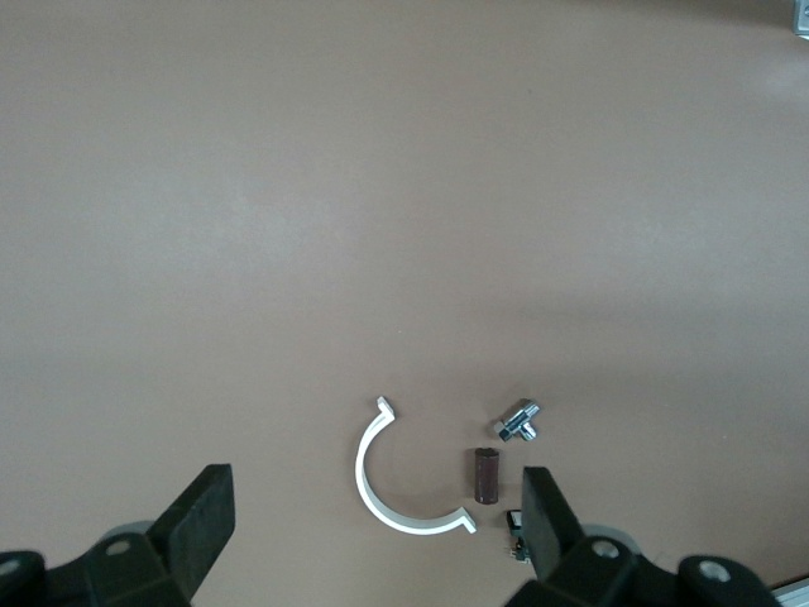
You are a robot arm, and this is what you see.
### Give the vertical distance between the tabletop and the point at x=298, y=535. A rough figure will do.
0 in

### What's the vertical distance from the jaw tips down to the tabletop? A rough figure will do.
17 in

